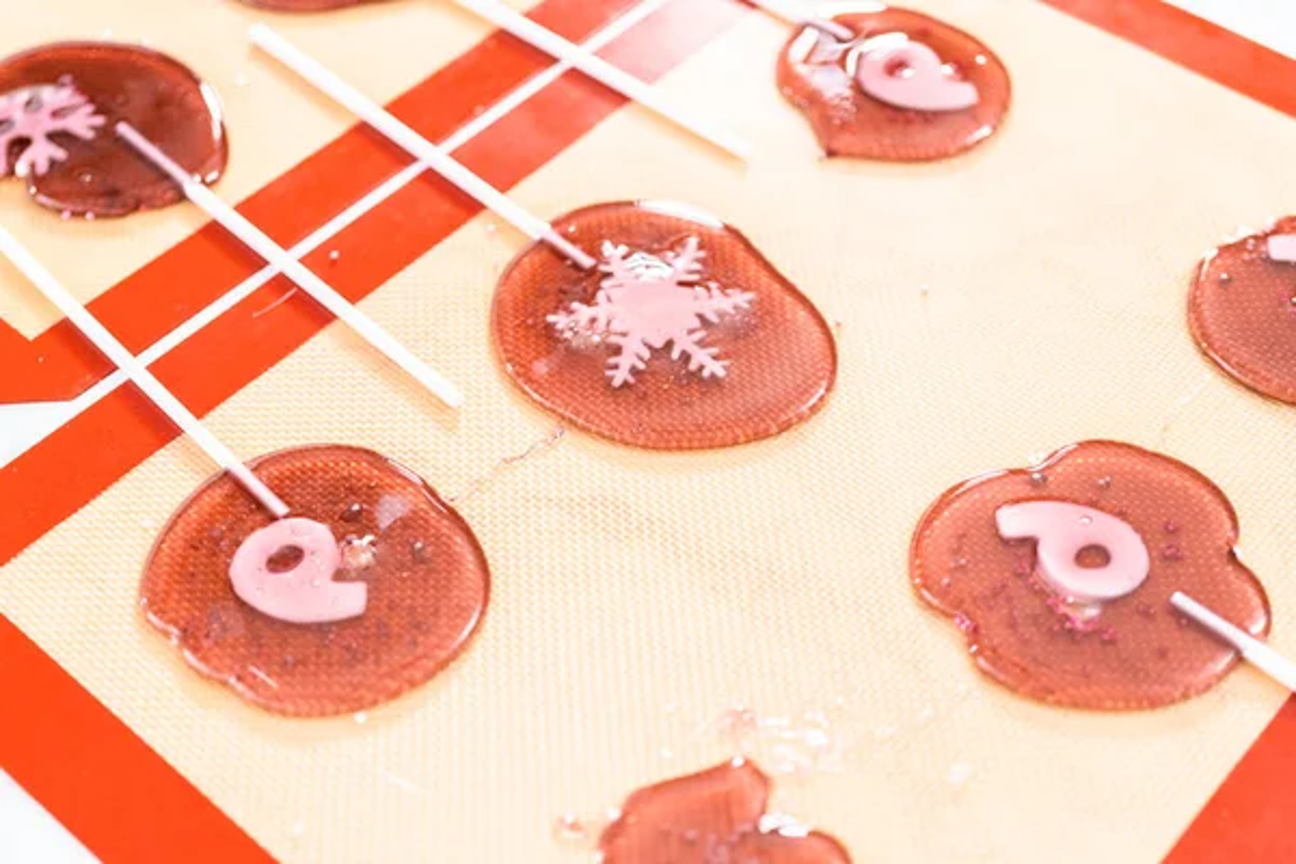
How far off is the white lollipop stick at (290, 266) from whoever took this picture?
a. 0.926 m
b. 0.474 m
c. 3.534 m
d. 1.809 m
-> b. 0.474 m
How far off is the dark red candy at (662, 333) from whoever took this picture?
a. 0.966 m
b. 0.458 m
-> b. 0.458 m
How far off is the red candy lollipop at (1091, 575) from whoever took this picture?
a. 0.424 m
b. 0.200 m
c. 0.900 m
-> a. 0.424 m
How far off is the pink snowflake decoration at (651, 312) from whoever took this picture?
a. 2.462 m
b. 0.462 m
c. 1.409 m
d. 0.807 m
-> b. 0.462 m
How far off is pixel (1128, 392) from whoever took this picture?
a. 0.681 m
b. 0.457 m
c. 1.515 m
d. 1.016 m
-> b. 0.457 m
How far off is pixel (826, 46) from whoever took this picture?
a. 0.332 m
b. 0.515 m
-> b. 0.515 m
